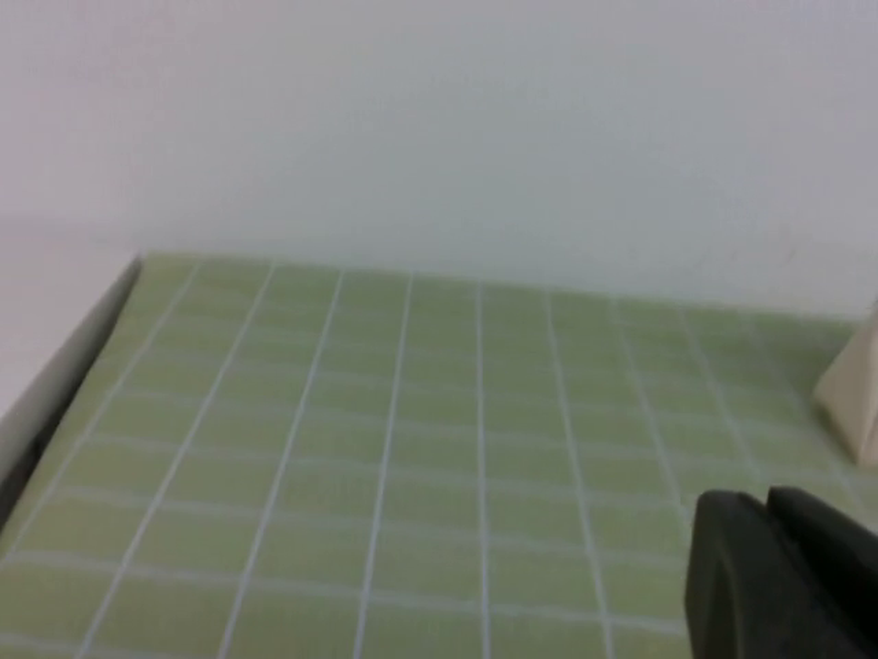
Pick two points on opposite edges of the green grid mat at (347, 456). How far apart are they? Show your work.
Real span ≈ 43.3 cm
Endpoints: (41, 456), (847, 456)
Span in pixels = 847 - 41 = 806 px
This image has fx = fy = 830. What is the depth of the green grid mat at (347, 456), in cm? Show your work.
Depth = focal length × real span / span in pixels = 830 × 43.3 / 806 = 44.6 cm
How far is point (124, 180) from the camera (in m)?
0.60
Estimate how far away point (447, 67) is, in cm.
55.2
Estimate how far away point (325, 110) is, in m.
0.57
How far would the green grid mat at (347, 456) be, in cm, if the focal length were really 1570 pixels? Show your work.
Depth = focal length × real span / span in pixels = 1570 × 43.3 / 806 = 84.3 cm
